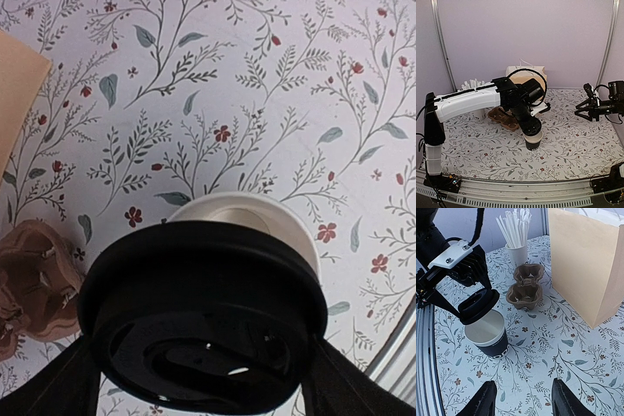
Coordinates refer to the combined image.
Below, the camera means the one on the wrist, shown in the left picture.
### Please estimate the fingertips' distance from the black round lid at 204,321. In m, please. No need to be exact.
0.03 metres.

